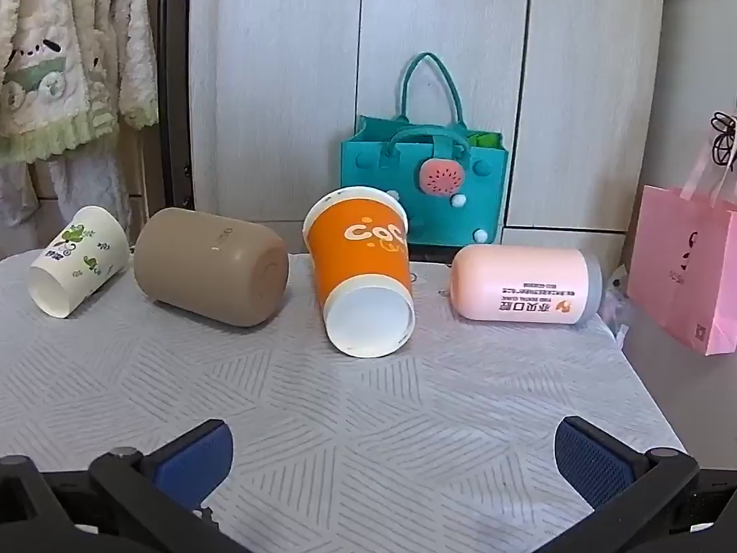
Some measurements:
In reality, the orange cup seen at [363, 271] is 6.7 centimeters wide.
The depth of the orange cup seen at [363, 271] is 32.8 centimeters.
